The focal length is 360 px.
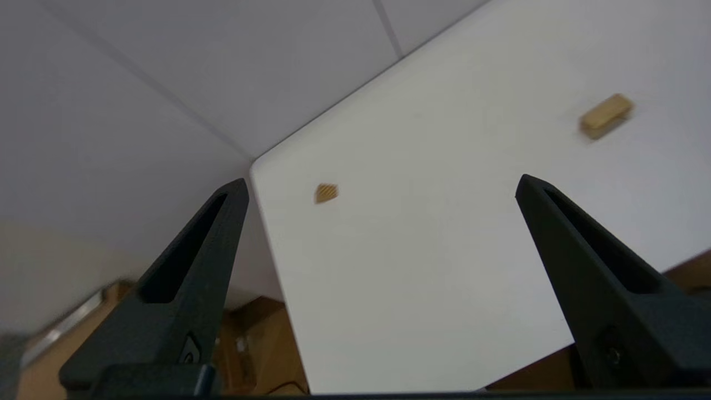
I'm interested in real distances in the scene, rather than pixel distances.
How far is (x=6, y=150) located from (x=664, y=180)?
3.317 feet

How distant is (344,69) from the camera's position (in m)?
0.731

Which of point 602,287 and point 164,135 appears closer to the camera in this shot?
point 602,287

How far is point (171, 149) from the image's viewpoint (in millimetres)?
727

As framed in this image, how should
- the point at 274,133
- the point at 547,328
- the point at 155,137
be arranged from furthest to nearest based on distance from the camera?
the point at 274,133 > the point at 155,137 > the point at 547,328

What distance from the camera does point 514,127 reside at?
0.585 meters

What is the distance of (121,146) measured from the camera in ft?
2.227

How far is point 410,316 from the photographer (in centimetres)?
53.0

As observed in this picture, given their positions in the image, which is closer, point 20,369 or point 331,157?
point 331,157

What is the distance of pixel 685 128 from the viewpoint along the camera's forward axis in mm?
480

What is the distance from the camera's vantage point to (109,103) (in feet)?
1.998

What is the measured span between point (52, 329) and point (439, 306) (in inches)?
47.57

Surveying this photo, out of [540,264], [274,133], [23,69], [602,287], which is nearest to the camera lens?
[602,287]

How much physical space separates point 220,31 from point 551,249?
638mm

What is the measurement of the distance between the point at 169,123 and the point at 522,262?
2.178 ft

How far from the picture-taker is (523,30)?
2.153 feet

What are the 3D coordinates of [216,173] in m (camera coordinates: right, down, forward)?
(-0.329, -0.071, 0.817)

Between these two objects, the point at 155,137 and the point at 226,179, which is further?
the point at 226,179

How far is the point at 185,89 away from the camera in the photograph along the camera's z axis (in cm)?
64.1

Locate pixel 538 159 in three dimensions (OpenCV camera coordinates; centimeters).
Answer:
(27.1, -7.0, 54.7)

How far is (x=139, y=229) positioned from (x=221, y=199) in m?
0.899

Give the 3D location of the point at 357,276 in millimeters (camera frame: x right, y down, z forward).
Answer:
(-6, 119, 593)

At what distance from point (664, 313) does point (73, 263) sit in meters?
1.207
